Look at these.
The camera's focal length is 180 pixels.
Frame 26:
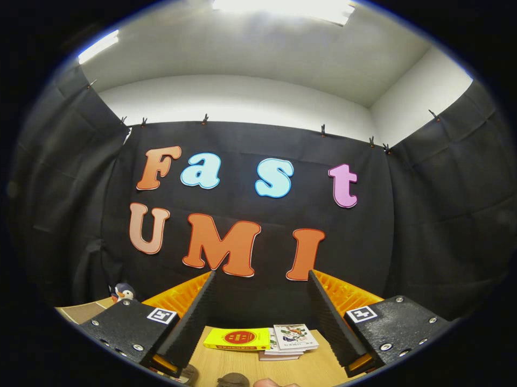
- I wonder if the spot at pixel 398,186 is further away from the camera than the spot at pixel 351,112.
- no
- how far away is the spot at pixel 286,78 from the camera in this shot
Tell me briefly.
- Somewhere near 1.94 m.
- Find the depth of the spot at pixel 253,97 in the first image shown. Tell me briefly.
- Roughly 1.81 m from the viewpoint.
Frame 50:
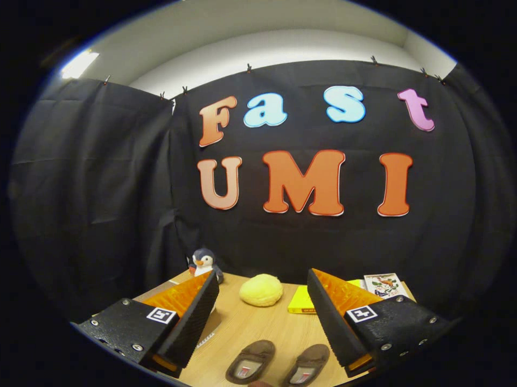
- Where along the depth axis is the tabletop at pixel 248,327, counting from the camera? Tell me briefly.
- The tabletop at pixel 248,327 sits about 0.41 m away.
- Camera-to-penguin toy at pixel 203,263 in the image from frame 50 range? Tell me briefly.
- Depth: 0.68 m.
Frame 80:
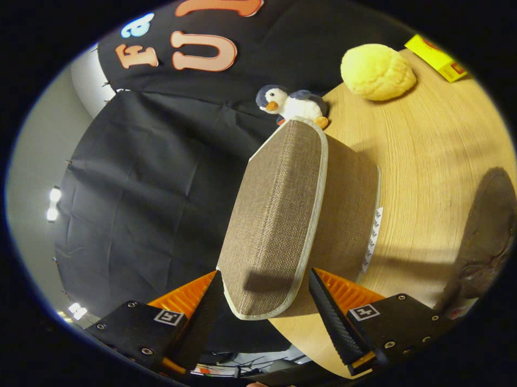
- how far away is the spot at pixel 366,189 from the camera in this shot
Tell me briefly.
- Maybe 0.22 m.
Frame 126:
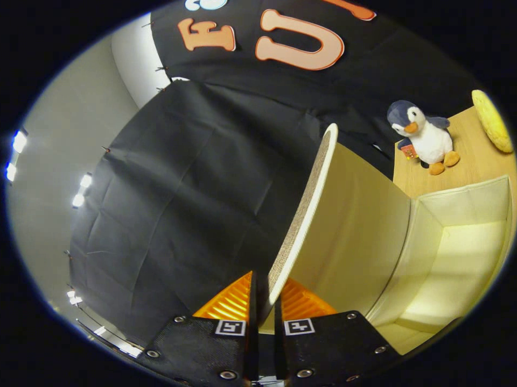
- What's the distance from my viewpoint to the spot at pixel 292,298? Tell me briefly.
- I'd estimate 0.09 m.
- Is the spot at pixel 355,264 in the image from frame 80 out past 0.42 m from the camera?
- no
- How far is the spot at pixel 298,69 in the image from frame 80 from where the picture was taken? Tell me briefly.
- Roughly 0.50 m.
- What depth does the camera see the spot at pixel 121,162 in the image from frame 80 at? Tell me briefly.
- 0.81 m or so.
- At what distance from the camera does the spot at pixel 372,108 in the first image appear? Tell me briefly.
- The depth is 1.99 m.
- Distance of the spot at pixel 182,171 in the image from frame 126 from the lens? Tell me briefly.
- The depth is 0.78 m.
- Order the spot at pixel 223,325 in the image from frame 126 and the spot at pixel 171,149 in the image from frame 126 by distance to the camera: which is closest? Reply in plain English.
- Should be the spot at pixel 223,325 in the image from frame 126.
